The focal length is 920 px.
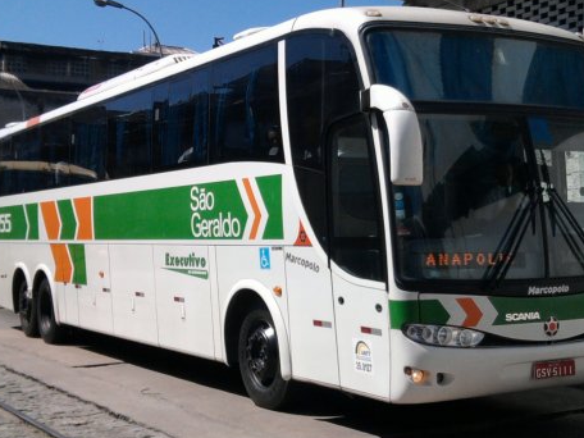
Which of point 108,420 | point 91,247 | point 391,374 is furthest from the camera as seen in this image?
point 91,247

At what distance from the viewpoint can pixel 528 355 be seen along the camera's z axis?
6979 mm

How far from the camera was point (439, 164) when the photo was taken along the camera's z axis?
7.04 metres

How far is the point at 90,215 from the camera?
1295 centimetres

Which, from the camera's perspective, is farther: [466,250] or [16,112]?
[16,112]

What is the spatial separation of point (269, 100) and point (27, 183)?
26.8 feet

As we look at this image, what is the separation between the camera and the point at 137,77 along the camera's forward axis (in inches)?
472

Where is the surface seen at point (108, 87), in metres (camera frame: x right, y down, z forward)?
(-2.60, -1.86, 13.08)

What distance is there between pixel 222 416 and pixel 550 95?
4.25m

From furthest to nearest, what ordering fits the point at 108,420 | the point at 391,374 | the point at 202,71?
the point at 202,71, the point at 108,420, the point at 391,374

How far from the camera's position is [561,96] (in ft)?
25.4

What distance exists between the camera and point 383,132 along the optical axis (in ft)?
23.0

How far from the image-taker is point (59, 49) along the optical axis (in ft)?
172

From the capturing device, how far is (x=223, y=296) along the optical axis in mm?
9505

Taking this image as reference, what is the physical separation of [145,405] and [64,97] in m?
40.5

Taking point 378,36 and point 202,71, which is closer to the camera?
point 378,36

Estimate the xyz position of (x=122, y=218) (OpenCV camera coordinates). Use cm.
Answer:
(-218, -1, 1192)

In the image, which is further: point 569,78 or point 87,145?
point 87,145

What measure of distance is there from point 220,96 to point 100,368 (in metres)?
4.54

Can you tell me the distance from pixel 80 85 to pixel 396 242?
162ft

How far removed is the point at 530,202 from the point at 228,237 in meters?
3.33

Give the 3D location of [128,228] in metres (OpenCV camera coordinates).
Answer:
(-2.07, 0.12, 11.74)

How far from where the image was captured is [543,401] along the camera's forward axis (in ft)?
30.4
